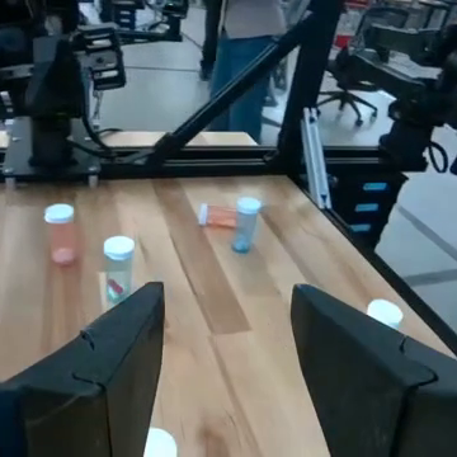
Input: Distance of the pink bottle seen at (59,235) from the gripper fingertips, in inches? Just the number.
Output: 13.0
